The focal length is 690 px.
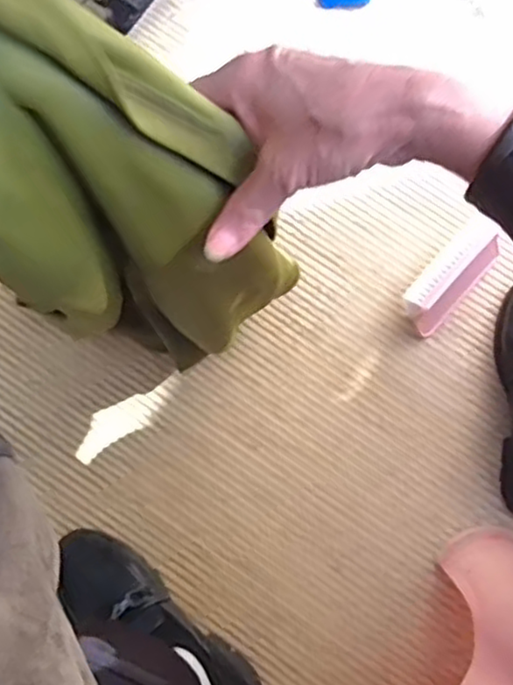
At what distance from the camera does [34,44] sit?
0.221 meters

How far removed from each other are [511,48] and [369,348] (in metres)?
0.414

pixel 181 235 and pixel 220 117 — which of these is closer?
pixel 220 117

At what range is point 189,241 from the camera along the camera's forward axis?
13.47 inches

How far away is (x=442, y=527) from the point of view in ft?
2.230

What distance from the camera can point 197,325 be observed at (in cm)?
48.5

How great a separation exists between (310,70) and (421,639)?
57.0cm

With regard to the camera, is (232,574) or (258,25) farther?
(258,25)

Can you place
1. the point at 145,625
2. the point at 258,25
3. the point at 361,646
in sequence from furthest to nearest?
the point at 258,25, the point at 361,646, the point at 145,625

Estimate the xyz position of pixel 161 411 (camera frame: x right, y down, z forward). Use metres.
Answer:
(-0.095, 0.070, 0.700)

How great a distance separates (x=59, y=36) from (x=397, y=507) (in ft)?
1.873

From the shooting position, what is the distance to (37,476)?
2.210 ft

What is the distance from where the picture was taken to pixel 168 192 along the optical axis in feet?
1.002

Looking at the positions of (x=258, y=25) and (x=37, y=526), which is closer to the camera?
(x=37, y=526)

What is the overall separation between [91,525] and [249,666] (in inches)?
7.98

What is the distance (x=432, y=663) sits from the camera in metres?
0.661

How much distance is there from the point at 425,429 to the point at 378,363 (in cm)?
8.3

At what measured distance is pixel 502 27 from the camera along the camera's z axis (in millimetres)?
802

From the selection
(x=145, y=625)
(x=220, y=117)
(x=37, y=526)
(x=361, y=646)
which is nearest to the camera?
(x=37, y=526)

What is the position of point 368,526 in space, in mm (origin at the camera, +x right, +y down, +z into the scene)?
(113, 184, 687)

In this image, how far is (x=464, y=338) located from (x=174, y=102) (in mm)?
521

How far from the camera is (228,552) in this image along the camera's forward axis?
2.249 feet

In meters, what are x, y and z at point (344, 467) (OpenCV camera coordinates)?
(0.090, 0.127, 0.696)
